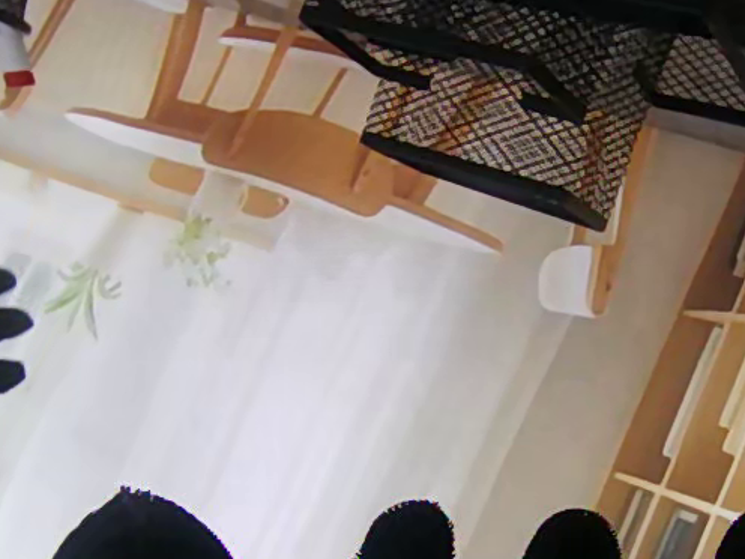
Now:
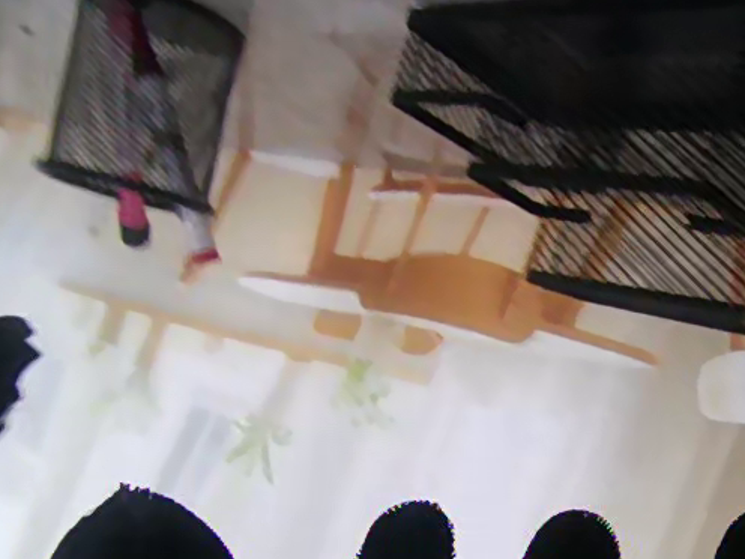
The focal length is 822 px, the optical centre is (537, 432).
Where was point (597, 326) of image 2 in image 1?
[446, 206]
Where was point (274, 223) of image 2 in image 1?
[110, 56]
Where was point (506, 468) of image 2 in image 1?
[344, 343]
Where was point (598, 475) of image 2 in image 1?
[434, 356]
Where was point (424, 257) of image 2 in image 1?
[273, 114]
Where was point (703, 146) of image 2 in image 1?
[547, 25]
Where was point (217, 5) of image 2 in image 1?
out of view
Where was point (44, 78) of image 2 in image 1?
out of view
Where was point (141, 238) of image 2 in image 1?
out of view
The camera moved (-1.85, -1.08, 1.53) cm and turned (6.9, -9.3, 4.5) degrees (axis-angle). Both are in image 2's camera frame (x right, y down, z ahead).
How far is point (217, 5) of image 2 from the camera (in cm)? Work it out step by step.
In image 1: out of view, so can't triangulate
Estimated depth ≈ 40.0 cm
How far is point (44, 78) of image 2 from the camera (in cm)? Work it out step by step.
In image 1: out of view, so can't triangulate
Estimated depth ≈ 68.1 cm
